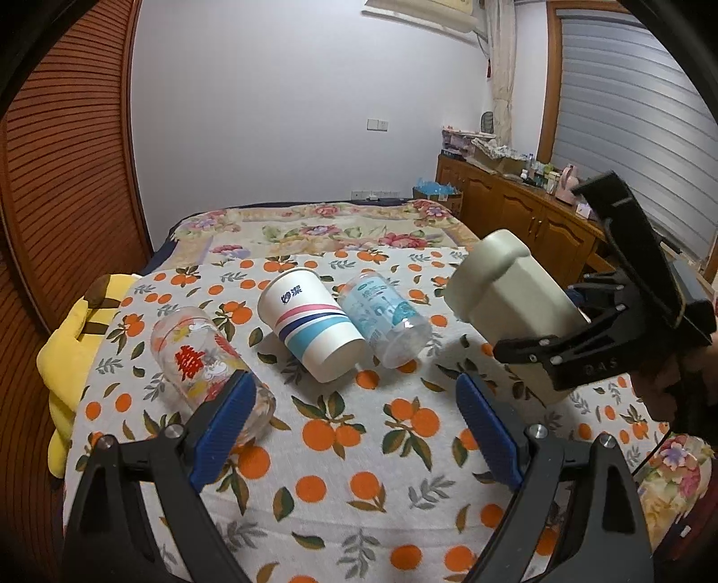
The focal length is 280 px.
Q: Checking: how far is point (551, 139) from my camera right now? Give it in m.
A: about 1.393 m
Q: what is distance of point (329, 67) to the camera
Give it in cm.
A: about 147.1 cm
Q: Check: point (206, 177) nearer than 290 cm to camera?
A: yes
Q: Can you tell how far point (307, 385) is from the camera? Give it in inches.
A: about 8.9 in
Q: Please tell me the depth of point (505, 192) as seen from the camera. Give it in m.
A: about 1.507 m
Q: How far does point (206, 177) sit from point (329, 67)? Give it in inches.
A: about 48.3 in
